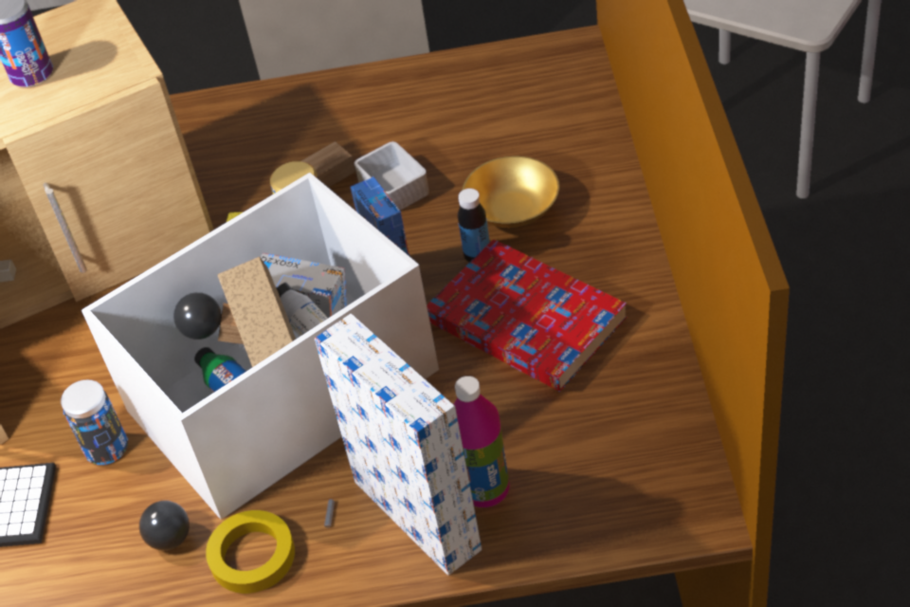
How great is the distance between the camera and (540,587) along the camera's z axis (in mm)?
1901

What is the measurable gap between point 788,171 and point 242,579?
2.085 m

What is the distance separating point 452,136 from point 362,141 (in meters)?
0.154

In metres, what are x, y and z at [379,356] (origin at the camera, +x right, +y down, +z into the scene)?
(-0.090, 0.063, 1.776)

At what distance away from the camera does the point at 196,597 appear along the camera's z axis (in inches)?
76.20

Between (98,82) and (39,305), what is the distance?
1.266 ft

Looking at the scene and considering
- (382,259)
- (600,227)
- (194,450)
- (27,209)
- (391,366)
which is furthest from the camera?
(27,209)

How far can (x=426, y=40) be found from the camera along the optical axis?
3.607m

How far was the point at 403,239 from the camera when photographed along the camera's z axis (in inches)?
85.44

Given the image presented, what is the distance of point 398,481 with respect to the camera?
6.094 ft

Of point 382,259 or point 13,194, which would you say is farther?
point 13,194

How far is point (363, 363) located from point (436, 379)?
37.7cm

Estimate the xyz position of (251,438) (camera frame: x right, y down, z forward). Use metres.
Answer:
(-0.270, 0.179, 1.963)

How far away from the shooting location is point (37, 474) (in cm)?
208.3

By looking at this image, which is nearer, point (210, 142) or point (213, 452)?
point (213, 452)

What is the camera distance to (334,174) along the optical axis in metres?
2.432

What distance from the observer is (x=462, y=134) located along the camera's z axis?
98.18 inches
